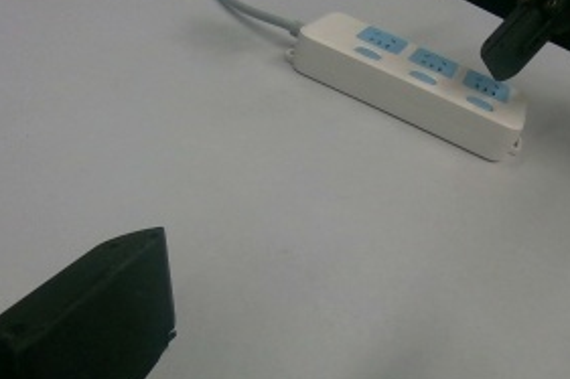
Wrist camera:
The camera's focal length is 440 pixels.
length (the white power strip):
16.2 centimeters
